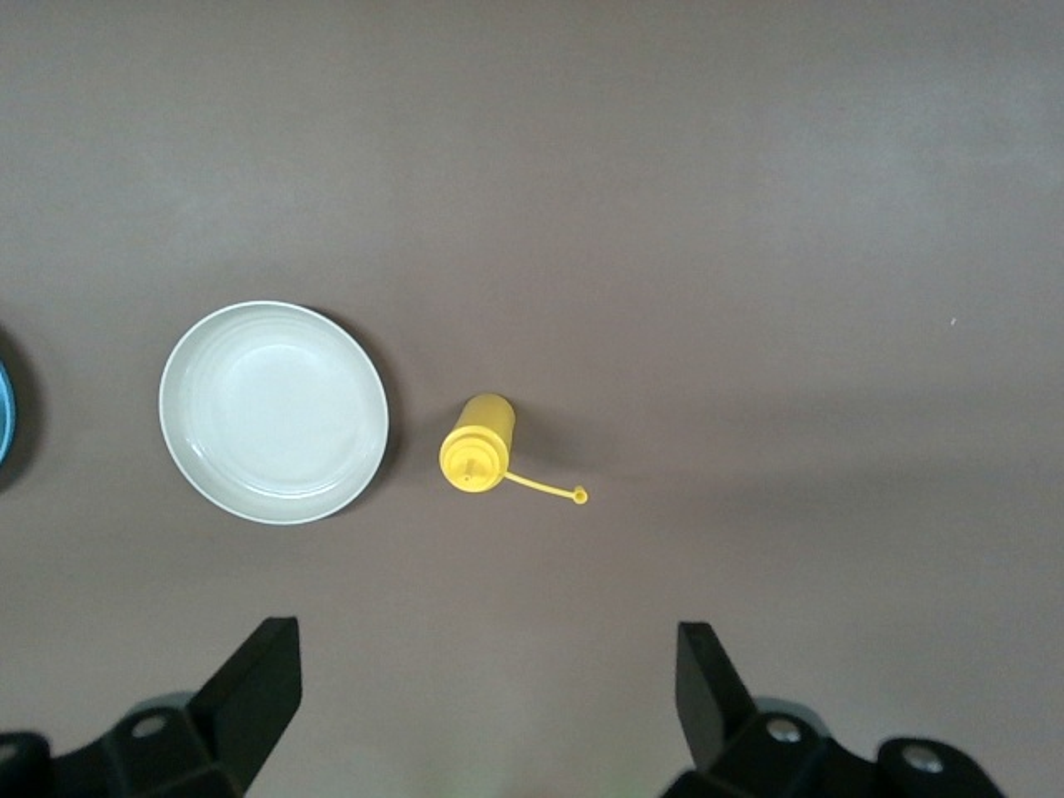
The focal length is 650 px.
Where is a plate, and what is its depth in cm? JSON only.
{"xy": [271, 394], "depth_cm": 57.0}
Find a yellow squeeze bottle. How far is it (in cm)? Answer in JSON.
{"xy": [474, 453], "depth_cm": 42.7}
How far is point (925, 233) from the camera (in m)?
0.55
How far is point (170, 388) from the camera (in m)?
0.55
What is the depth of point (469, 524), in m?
0.60
